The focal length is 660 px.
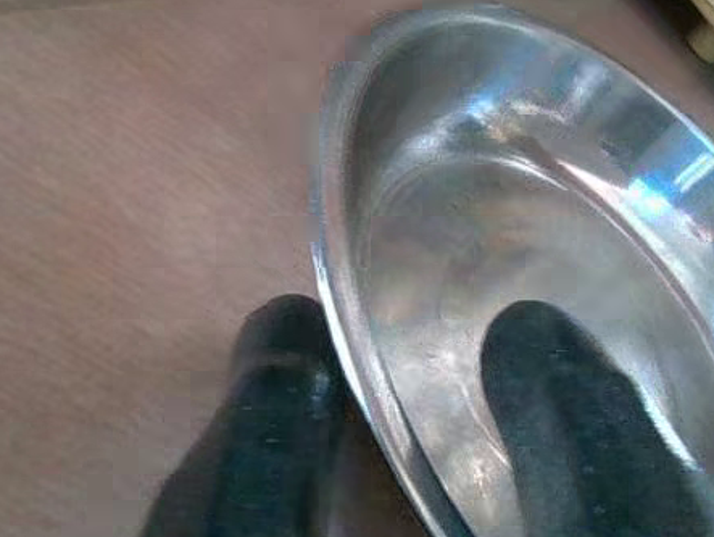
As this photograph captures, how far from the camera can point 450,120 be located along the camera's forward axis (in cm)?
17.1

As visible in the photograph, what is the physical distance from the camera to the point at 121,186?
0.121 metres

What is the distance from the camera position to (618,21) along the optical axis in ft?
0.927

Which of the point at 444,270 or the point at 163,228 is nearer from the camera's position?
the point at 163,228

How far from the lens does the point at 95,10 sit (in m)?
0.139

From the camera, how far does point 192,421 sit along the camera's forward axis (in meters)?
0.103

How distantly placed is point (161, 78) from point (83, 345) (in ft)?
0.208

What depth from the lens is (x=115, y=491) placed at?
0.093 meters

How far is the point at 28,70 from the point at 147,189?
1.23 inches

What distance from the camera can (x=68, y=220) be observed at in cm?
11.2

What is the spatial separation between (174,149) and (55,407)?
2.25 inches

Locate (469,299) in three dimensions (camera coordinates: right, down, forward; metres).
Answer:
(0.027, 0.008, 0.153)

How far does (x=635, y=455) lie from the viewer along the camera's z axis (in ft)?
0.204

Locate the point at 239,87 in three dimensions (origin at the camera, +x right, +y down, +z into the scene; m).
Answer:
(-0.026, -0.040, 0.148)

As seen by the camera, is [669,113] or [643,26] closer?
[669,113]

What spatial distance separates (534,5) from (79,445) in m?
0.213

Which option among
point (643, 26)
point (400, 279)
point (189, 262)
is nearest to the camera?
point (189, 262)

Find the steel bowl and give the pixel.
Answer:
(598, 326)
